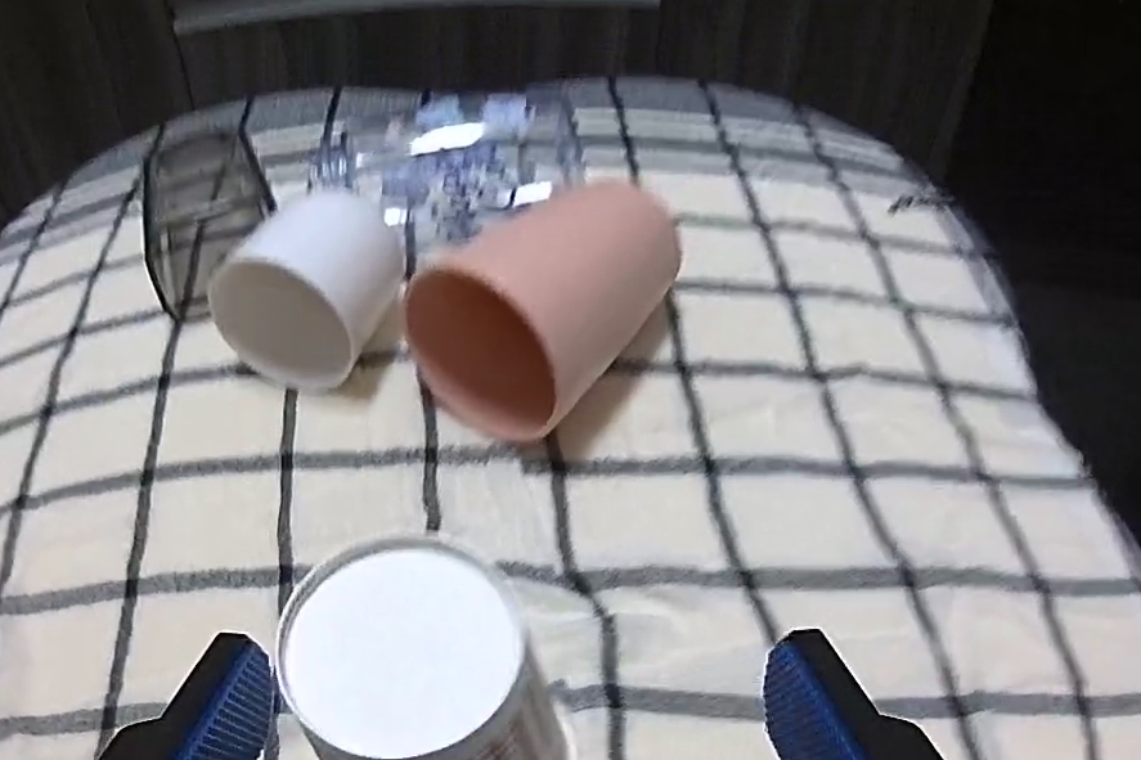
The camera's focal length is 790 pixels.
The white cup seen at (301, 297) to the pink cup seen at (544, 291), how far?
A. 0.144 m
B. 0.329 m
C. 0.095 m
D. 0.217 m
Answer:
C
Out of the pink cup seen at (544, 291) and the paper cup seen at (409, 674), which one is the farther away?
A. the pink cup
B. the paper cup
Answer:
A
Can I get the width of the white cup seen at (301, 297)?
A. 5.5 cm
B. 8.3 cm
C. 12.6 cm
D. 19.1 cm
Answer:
B
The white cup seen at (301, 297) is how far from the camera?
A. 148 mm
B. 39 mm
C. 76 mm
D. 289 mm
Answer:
D
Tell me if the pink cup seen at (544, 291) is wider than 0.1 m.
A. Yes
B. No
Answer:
B
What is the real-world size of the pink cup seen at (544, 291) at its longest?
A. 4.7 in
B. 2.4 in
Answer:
A
